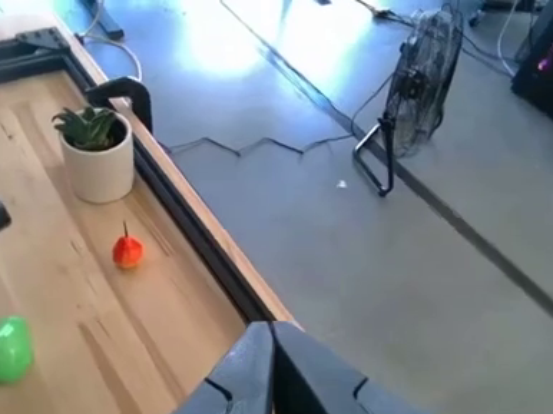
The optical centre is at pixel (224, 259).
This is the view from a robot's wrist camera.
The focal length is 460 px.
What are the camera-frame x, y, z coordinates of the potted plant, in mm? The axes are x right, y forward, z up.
(-143, 483, 135)
